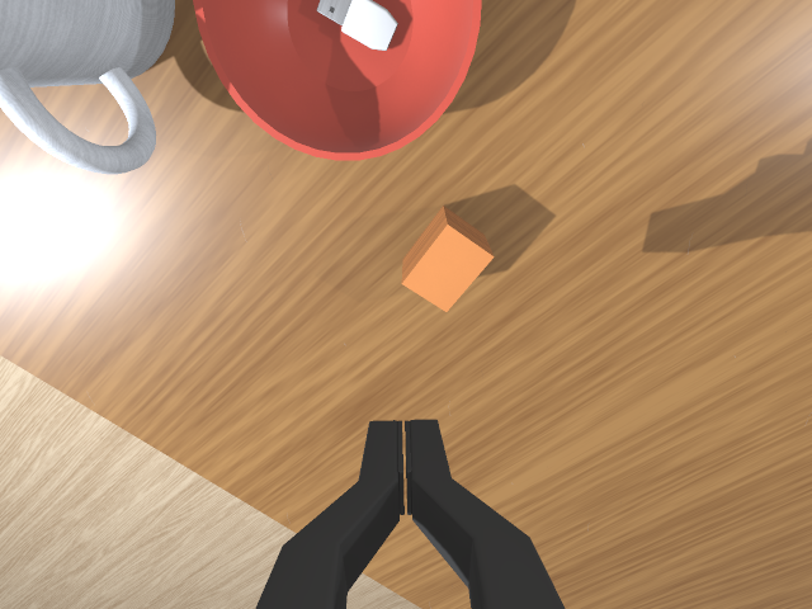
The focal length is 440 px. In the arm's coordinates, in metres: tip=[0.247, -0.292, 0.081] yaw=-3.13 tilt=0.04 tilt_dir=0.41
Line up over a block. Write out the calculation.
Block: at (445, 259)
Spot straight below the gripper: (407, 293)
Gap right in the picture ≈ 0.019 m
Gap up in the picture ≈ 0.035 m
Picture right, in the arm's axes = (cos(yaw), sin(yaw)) = (cos(-3.13), sin(-3.13)) = (-1.000, -0.012)
Picture up, in the arm's axes = (-sin(yaw), cos(yaw)) = (0.012, -1.000)
Move = gap right × picture right + gap up × picture up = 0.019 × (-1.000, -0.012) + 0.035 × (0.012, -1.000) = (-0.019, -0.035) m
New position = tip + move = (0.247, -0.292) + (-0.019, -0.035) = (0.228, -0.327) m
Distance to move = √((-0.019)² + (-0.035)²) = 0.040 m
Lined up before moving (within 0.02 m)? 0.040 ≥ 0.02, so no
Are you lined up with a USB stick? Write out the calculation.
USB stick: at (362, 20)
Spot straight below the gripper: (407, 293)
Gap right in the picture ≈ -0.016 m
Gap up in the picture ≈ 0.133 m
Picture right, in the arm's axes = (cos(yaw), sin(yaw)) = (cos(-3.13), sin(-3.13)) = (-1.000, -0.012)
Picture up, in the arm's axes = (-sin(yaw), cos(yaw)) = (0.012, -1.000)
Move = gap right × picture right + gap up × picture up = -0.016 × (-1.000, -0.012) + 0.133 × (0.012, -1.000) = (0.018, -0.133) m
New position = tip + move = (0.247, -0.292) + (0.018, -0.133) = (0.265, -0.425) m
Distance to move = √(0.018² + (-0.133)²) = 0.134 m
Lined up (within 0.02 m)? 0.134 ≥ 0.02, so no
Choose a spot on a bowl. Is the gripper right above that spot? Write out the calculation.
Bowl: at (339, 72)
Spot straight below the gripper: (407, 293)
Gap right in the picture ≈ -0.029 m
Gap up in the picture ≈ 0.114 m
Picture right, in the arm's axes = (cos(yaw), sin(yaw)) = (cos(-3.13), sin(-3.13)) = (-1.000, -0.012)
Picture up, in the arm's axes = (-sin(yaw), cos(yaw)) = (0.012, -1.000)
Move = gap right × picture right + gap up × picture up = -0.029 × (-1.000, -0.012) + 0.114 × (0.012, -1.000) = (0.030, -0.114) m
New position = tip + move = (0.247, -0.292) + (0.030, -0.114) = (0.277, -0.406) m
Distance to move = √(0.030² + (-0.114)²) = 0.118 m
Lined up (within 0.02 m)? 0.118 ≥ 0.02, so no
